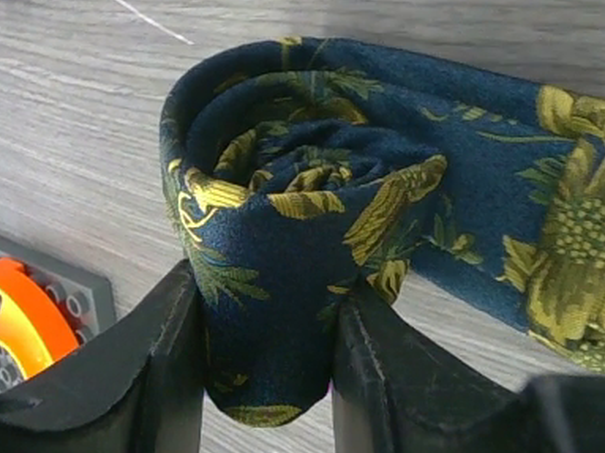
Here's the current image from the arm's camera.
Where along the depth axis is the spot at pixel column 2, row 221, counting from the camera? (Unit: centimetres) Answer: about 32.0 cm
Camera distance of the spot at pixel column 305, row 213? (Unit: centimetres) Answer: about 11.0 cm
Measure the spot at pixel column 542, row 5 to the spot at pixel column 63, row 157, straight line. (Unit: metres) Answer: about 0.194 m
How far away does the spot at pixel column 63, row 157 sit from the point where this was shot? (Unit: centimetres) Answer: about 26.7 cm
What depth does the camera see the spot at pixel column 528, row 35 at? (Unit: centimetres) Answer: about 14.1 cm
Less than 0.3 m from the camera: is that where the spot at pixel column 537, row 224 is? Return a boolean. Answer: true
